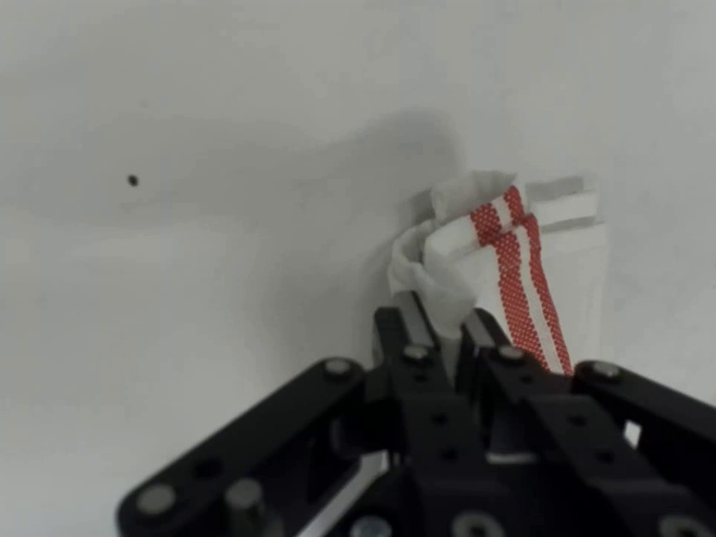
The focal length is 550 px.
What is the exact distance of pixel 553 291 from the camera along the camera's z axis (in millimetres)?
263

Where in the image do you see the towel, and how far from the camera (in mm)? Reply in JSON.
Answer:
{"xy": [521, 290], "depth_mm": 236}

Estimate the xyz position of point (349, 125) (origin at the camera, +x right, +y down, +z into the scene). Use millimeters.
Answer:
(-3, -49, 188)

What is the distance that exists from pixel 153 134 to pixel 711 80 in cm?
30.0

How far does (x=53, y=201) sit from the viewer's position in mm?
143

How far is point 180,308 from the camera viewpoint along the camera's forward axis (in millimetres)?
170

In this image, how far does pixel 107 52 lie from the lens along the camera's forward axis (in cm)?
14.2

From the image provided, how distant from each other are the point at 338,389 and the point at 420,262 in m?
0.096

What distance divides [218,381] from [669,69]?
265mm

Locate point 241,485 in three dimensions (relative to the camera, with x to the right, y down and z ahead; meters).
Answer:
(-0.019, 0.035, 0.087)

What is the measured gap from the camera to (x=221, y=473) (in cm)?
8.9

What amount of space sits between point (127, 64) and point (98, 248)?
5.1 centimetres

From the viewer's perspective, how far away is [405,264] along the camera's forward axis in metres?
0.188

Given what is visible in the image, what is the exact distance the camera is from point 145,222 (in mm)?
158

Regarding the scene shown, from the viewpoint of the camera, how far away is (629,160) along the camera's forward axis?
0.284 meters

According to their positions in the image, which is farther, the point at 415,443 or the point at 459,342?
the point at 459,342

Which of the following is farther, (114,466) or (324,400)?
(114,466)

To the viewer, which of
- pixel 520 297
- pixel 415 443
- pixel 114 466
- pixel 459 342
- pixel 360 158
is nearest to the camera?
pixel 415 443
